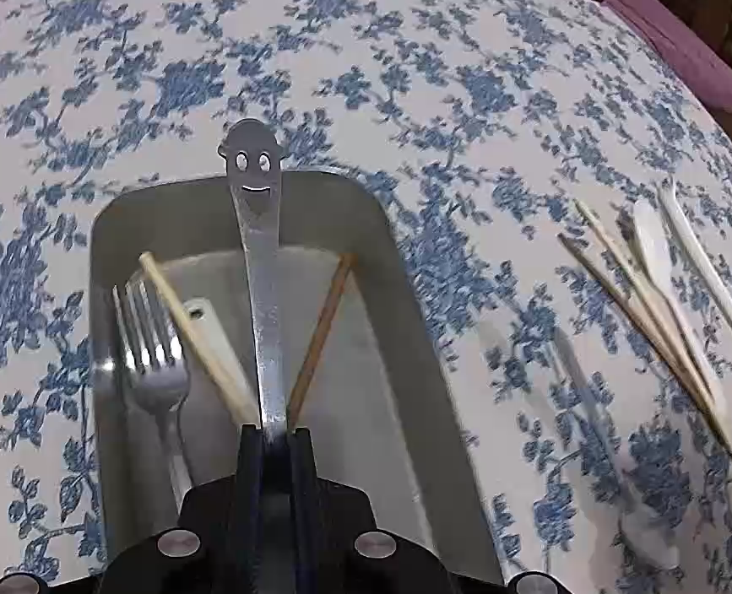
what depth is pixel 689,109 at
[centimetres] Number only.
50.6
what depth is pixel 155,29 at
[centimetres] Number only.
36.0
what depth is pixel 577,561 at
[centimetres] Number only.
20.9
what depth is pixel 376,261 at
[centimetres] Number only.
23.3
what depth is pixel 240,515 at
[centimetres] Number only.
8.4
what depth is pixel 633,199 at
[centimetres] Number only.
36.4
